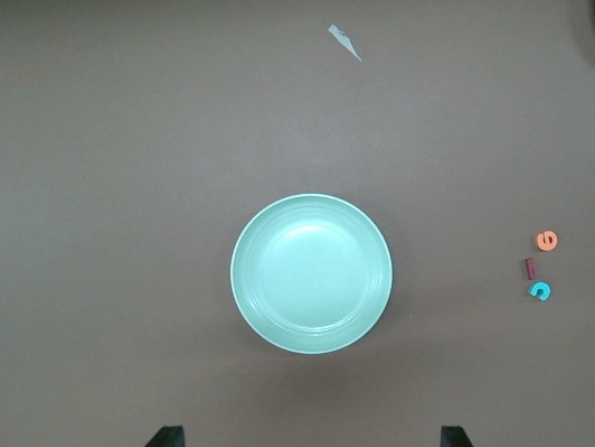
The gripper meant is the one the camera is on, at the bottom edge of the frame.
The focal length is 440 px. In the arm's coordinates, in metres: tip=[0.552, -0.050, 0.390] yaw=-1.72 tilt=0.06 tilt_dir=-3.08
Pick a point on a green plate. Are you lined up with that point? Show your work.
Green plate: pixel (310, 275)
Where the gripper would land: (329, 274)
Offset right in the picture ≈ -0.024 m
Offset up in the picture ≈ -0.001 m
Picture right, in the arm's axes = (cos(yaw), sin(yaw)) = (cos(-1.72), sin(-1.72)) = (-0.149, -0.989)
Picture up, in the arm's axes = (-sin(yaw), cos(yaw)) = (0.989, -0.149)
Move = offset right × picture right + offset up × picture up = -0.024 × (-0.149, -0.989) + (-0.001) × (0.989, -0.149) = (0.003, 0.024) m
Target = tip + move = (0.552, -0.050) + (0.003, 0.024) = (0.555, -0.026) m
Length of the move = √(0.003² + 0.024²) = 0.024 m
Lined up (within 0.02 m)? 0.024 ≥ 0.02, so no
